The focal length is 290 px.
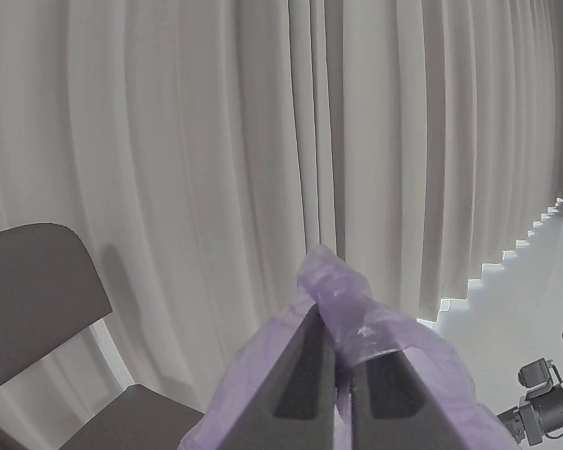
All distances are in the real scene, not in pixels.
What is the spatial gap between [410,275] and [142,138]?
942 mm

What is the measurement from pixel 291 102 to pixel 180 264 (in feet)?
1.450

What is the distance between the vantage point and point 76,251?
0.493m

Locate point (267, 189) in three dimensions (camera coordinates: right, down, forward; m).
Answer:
(-0.034, -0.084, 0.710)

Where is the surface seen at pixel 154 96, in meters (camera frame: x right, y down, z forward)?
(-0.266, -0.245, 0.541)

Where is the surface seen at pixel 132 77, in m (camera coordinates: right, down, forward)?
(-0.291, -0.259, 0.485)

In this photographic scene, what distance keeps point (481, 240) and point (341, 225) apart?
93.4 cm

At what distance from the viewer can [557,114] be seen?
1.573 meters

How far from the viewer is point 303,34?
56.1cm

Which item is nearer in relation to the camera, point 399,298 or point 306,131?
point 306,131

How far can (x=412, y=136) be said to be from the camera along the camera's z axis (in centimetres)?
82.8

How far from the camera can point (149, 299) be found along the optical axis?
63.1 cm

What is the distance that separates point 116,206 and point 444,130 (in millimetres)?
999

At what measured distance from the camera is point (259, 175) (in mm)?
709

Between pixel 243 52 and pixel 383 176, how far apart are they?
0.555 meters

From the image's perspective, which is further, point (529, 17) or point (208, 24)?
point (529, 17)

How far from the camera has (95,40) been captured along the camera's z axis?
17.66 inches

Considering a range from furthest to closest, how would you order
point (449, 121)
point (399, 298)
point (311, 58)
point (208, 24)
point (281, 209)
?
point (399, 298) → point (449, 121) → point (281, 209) → point (311, 58) → point (208, 24)

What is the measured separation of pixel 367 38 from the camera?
26.69 inches

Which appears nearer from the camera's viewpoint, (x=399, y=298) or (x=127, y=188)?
(x=127, y=188)

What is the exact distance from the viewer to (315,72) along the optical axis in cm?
60.3

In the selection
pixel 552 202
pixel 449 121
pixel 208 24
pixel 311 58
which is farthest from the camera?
pixel 552 202

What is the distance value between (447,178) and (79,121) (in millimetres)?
1142
